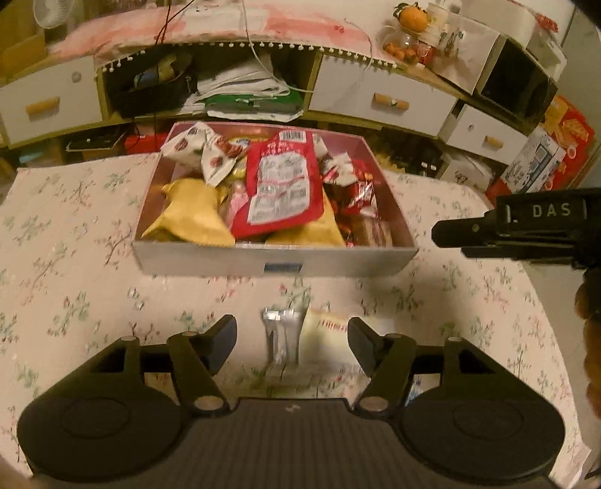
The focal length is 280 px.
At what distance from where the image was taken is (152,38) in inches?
16.31

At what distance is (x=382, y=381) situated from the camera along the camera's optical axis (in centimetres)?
6.7

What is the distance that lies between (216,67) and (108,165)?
514 millimetres

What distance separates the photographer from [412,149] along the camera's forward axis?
88.7 centimetres

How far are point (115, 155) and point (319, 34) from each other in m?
0.622

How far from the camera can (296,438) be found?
0.047m

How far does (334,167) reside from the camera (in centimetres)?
27.8

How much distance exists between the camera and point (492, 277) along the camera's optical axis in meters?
0.314

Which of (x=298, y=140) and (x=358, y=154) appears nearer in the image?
(x=298, y=140)

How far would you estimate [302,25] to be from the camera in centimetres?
51.1

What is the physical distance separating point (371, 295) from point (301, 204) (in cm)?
10.9

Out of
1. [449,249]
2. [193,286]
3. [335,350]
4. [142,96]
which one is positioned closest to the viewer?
[335,350]

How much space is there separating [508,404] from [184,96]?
76.6 centimetres

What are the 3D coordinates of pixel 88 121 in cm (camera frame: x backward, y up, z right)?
(-52.5, 35.7, -53.4)

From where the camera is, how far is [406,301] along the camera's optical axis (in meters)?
0.262

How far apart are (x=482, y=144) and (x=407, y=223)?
0.882 m

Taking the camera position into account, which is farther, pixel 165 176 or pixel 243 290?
pixel 165 176

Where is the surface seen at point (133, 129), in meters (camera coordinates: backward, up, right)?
(-0.633, 0.359, -0.443)

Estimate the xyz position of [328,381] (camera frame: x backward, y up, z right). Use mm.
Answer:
(-203, -97, 29)

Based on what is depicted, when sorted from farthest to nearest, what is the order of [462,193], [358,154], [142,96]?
[142,96] → [462,193] → [358,154]

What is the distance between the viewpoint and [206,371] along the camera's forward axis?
0.245 ft

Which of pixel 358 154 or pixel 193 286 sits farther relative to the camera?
pixel 358 154

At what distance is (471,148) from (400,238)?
2.809ft
